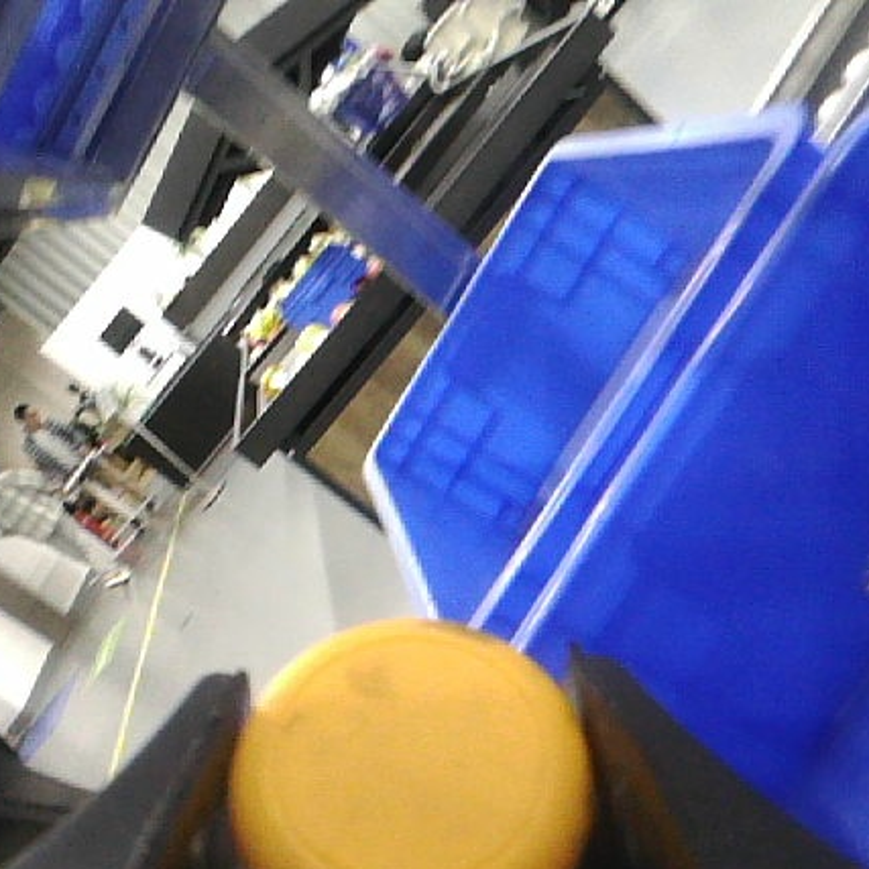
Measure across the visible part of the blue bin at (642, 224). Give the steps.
Physical size ≈ 32.5 cm
Opposite edges: (409, 579), (707, 124)
Size in the image = √((707 - 409)² + (579 - 124)²) = 544 px
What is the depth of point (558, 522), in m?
0.506
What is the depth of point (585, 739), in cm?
10.3
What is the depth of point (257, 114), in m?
0.883
